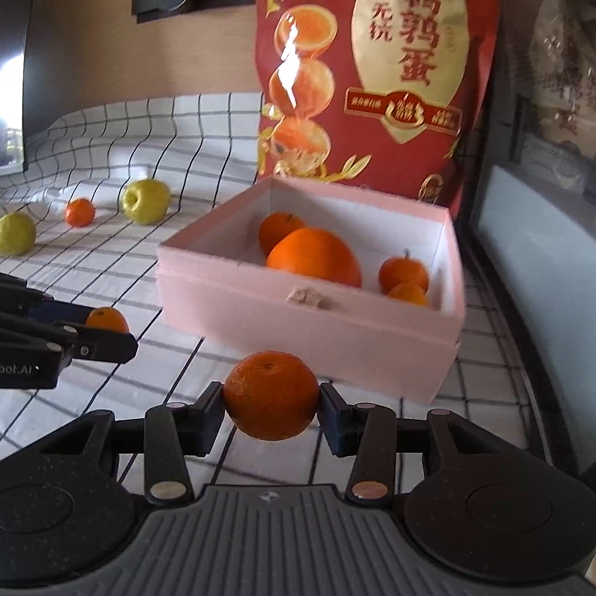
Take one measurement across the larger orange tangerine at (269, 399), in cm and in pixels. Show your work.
Real size ~ 3.2 cm
Opposite edges: (262, 439), (278, 351)
Apparent size = sqrt((278 - 262)**2 + (439 - 351)**2) = 89 px
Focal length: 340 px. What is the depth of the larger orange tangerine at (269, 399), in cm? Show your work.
Depth = focal length * real size / apparent size = 340 * 3.2 / 89 = 12.2 cm
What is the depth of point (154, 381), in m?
0.209
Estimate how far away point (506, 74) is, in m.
0.241
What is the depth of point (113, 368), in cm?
21.5
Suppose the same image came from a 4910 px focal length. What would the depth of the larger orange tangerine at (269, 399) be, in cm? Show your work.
Depth = focal length * real size / apparent size = 4910 * 3.2 / 89 = 176.5 cm
